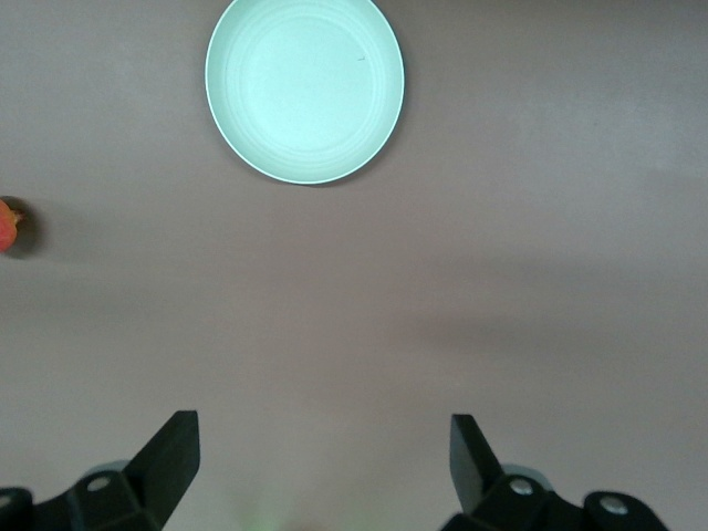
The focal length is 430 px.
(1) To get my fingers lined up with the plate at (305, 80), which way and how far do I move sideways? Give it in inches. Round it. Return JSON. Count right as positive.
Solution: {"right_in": -2}
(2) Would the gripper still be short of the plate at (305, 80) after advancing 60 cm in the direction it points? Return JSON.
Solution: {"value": false}
